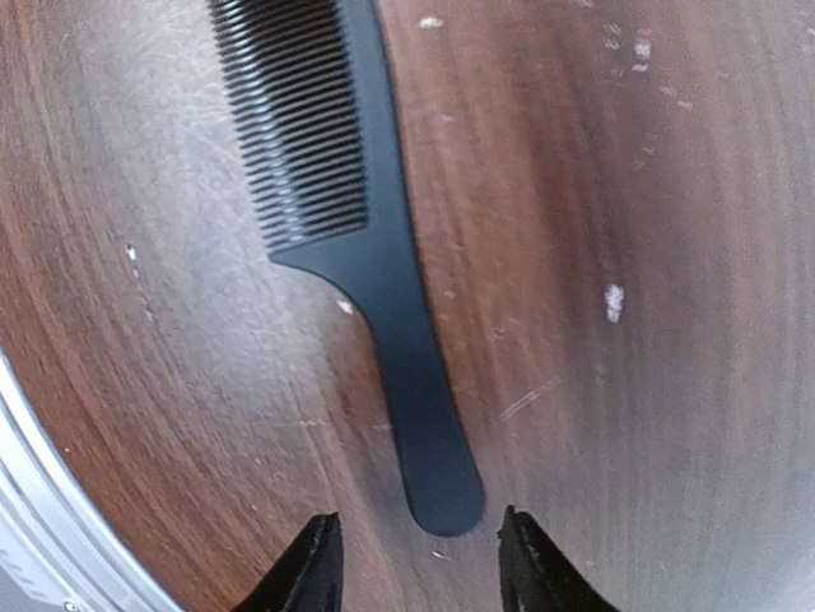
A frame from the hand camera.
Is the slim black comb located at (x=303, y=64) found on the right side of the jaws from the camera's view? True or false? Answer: false
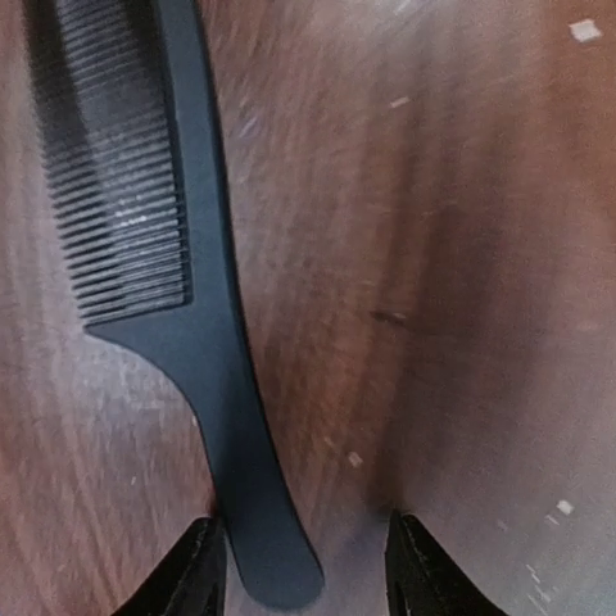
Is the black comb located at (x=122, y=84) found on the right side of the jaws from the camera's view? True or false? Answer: false
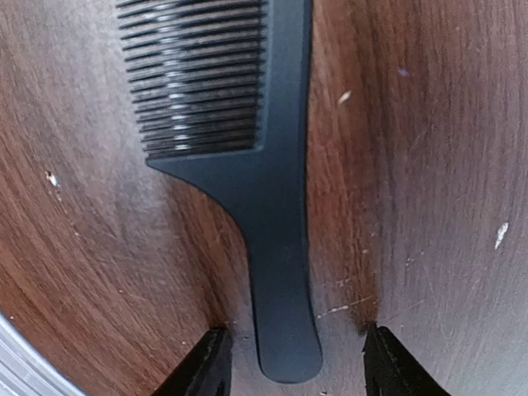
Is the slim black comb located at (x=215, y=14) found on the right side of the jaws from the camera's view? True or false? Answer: false
